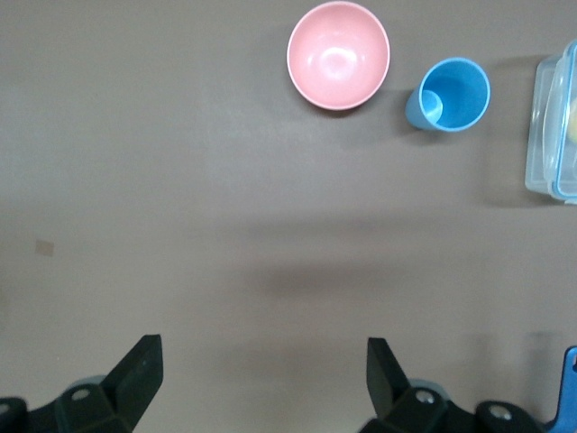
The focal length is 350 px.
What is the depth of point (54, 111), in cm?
53.2
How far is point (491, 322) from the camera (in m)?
0.557
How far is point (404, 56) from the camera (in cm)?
50.4
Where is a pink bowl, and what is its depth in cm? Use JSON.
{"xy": [338, 54], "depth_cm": 49.3}
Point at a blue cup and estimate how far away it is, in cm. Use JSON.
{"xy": [451, 95], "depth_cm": 47.6}
